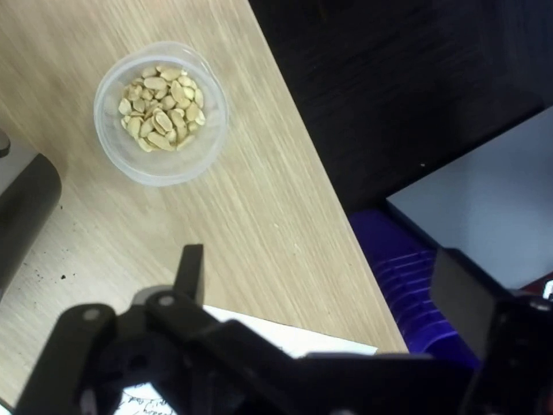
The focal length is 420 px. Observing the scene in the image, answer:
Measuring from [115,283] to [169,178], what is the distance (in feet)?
0.54

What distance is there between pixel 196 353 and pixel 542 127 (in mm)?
1418

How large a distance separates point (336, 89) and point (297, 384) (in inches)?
45.89

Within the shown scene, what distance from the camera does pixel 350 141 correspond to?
4.090 ft

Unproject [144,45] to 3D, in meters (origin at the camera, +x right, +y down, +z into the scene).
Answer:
(-0.104, -0.127, 0.327)

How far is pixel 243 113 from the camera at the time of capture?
365 millimetres

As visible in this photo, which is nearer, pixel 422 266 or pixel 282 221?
pixel 282 221

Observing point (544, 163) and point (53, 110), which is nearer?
point (53, 110)

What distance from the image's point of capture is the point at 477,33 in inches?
46.83

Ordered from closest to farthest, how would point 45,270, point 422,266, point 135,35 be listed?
1. point 135,35
2. point 45,270
3. point 422,266

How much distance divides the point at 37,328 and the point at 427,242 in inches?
35.95

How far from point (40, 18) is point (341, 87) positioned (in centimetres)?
96.0

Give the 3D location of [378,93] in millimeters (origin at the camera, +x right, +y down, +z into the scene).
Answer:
(282, -316, 1203)

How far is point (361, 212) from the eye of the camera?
1.31 m

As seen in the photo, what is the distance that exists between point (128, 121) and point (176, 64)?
5.7cm

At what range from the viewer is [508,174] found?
1143 millimetres

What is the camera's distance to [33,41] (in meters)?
0.31

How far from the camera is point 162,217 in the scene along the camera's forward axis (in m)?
0.40

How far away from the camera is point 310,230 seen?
1.421 feet

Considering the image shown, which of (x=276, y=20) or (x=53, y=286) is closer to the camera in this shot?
(x=53, y=286)

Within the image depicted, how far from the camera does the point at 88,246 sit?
39.3 cm

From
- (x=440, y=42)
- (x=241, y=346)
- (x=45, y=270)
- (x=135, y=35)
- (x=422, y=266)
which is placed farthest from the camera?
(x=440, y=42)

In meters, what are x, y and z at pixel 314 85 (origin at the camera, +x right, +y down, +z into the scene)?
(0.102, -0.331, 1.158)
